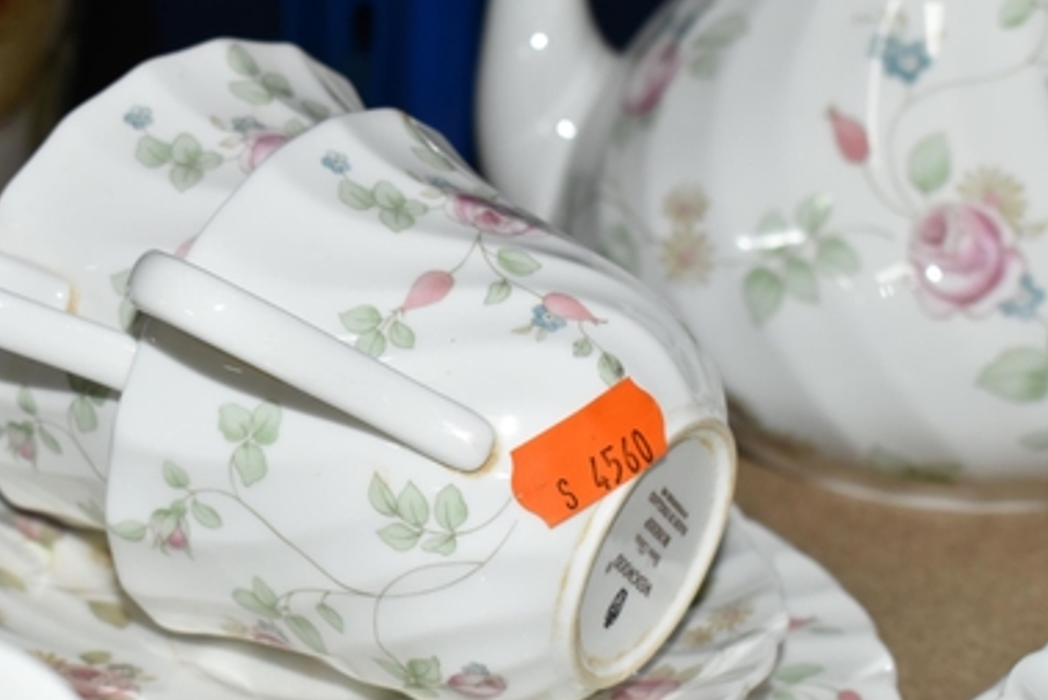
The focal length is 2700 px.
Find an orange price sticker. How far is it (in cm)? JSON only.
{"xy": [590, 452], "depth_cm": 39.2}
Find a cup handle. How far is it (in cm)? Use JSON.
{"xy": [311, 361], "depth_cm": 38.0}
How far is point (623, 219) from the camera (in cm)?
48.9
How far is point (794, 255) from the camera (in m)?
0.47
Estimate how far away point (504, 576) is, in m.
0.40
